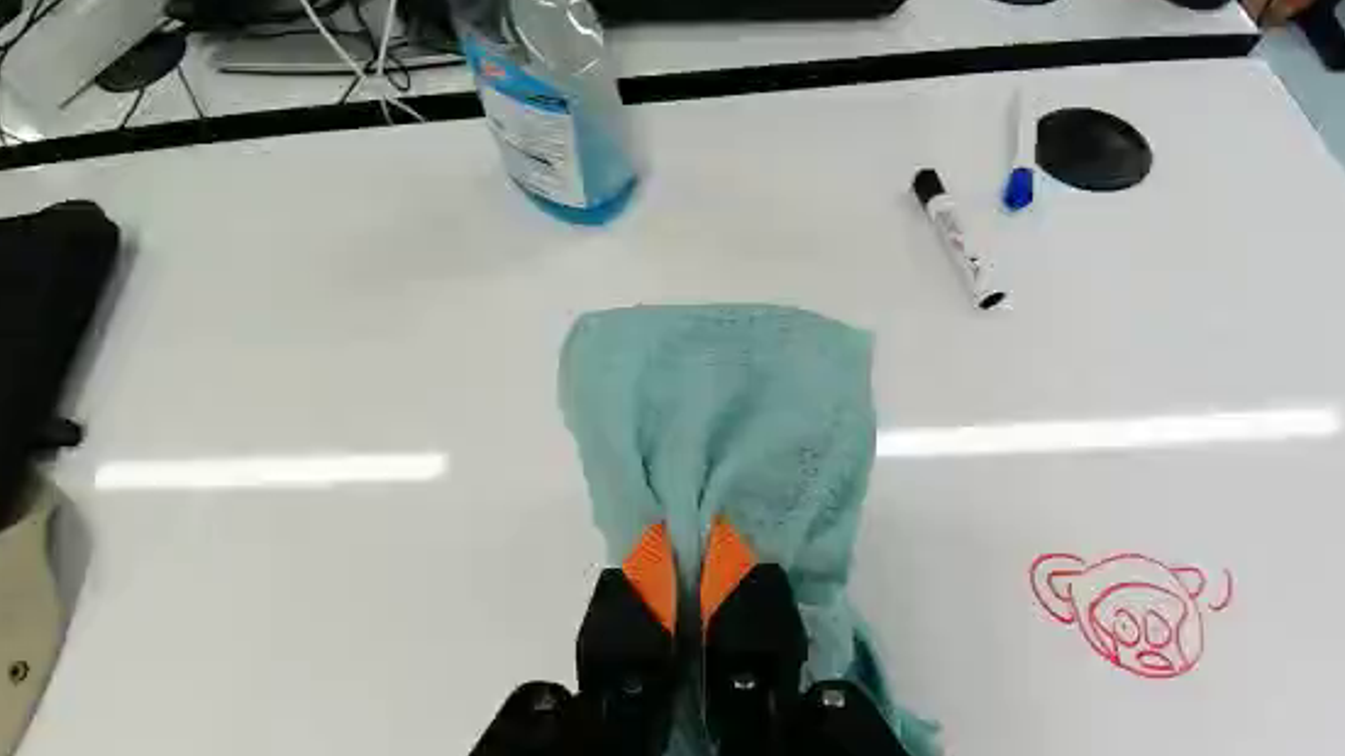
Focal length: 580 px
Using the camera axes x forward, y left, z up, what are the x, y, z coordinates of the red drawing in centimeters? (30.6, -24.3, -9.0)
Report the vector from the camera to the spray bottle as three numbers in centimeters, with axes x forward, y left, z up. (36.2, 8.8, 20.2)
